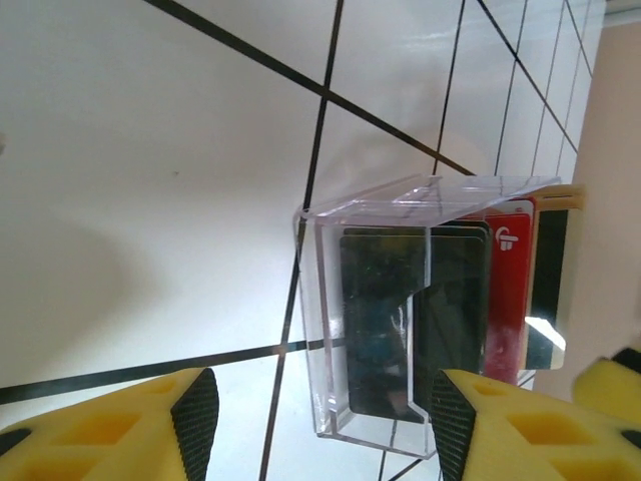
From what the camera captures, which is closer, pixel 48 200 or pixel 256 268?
pixel 48 200

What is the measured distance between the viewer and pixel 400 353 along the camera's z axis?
15.0 cm

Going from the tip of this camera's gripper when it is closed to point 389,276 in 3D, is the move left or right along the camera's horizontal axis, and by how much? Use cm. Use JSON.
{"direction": "right", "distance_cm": 2.4}

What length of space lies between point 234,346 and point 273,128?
7.6 cm

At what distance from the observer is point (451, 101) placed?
0.751 ft

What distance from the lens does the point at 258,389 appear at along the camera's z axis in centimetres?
14.9

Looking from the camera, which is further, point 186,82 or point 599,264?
point 599,264

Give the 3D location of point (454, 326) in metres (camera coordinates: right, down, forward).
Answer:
(0.050, 0.031, 0.147)

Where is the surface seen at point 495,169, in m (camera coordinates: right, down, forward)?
(0.134, -0.055, 0.299)

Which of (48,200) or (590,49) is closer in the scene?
(48,200)

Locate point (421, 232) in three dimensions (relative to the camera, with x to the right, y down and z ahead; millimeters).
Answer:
(36, -3, 138)

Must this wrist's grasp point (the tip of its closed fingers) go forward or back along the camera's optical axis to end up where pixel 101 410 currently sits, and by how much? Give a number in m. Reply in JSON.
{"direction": "back", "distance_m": 0.023}

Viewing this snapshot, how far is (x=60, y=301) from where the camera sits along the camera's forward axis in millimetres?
95

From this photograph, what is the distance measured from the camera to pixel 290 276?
15.2 cm

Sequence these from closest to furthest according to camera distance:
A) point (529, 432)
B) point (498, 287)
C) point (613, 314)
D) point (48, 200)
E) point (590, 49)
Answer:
point (529, 432) → point (48, 200) → point (498, 287) → point (590, 49) → point (613, 314)

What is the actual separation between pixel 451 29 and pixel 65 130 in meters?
0.204

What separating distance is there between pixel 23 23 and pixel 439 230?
129 mm

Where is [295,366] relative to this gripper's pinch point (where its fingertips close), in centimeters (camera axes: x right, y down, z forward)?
(-1.1, 1.6, 6.8)

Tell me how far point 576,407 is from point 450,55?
20.3cm

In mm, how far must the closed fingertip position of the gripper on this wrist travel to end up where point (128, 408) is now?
43

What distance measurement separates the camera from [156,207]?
0.358ft

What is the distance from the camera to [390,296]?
14.7 centimetres

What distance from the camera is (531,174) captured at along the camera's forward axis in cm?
37.6

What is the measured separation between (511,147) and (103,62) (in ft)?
1.012

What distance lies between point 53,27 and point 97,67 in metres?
0.011

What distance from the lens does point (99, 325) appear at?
0.336 ft

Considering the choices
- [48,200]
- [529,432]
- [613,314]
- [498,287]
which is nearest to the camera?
[529,432]
